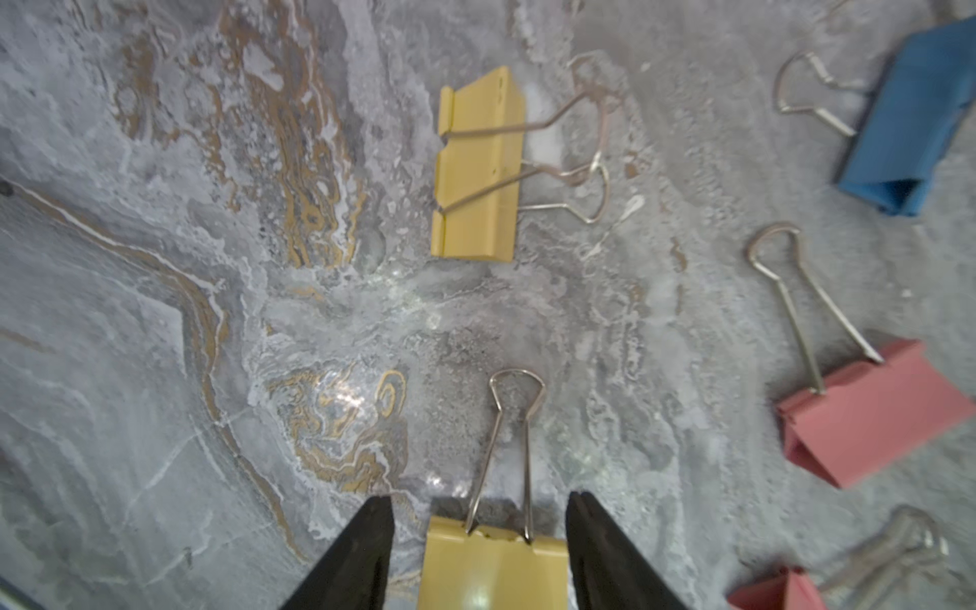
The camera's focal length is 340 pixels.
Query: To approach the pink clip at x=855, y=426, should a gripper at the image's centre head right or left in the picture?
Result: Right.
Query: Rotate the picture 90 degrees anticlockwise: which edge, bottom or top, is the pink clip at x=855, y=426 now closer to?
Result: Top.
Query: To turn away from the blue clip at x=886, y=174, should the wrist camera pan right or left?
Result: Left.
